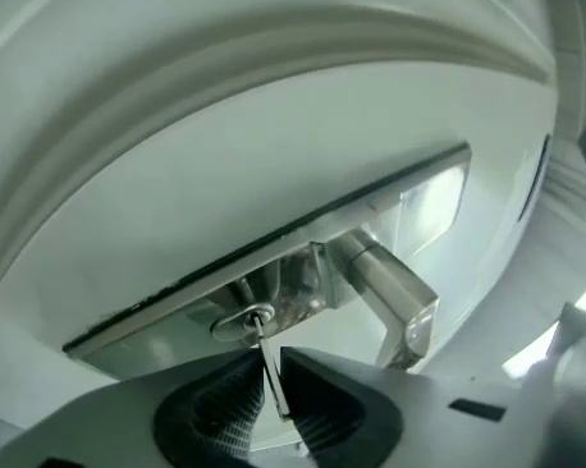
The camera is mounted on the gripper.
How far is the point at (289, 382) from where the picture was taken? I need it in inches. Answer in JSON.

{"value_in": 3.4}

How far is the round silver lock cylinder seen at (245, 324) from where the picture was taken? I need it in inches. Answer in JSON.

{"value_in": 4.3}

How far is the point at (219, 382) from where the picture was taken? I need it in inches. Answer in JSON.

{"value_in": 2.3}

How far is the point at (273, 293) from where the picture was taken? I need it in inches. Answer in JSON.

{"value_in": 4.3}

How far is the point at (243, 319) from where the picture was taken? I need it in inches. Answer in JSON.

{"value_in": 4.2}

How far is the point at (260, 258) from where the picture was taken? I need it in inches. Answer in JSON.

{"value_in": 3.9}

